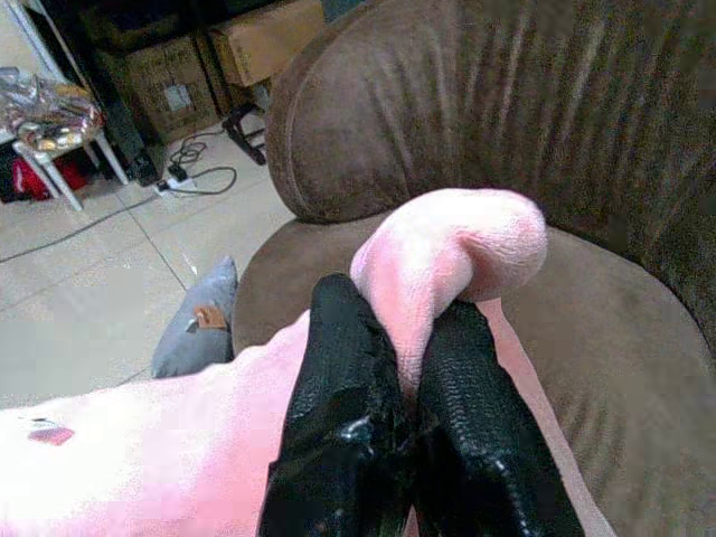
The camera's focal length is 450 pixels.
Is the distance from the camera to the spot at (490,239) smaller than the distance from the camera to the spot at (644,385)? Yes.
Report the depth value at the spot at (339,185). Roughly 0.758 m from the viewpoint.
Which has the larger depth value, the spot at (618,415) or the spot at (429,253)? It would be the spot at (618,415).
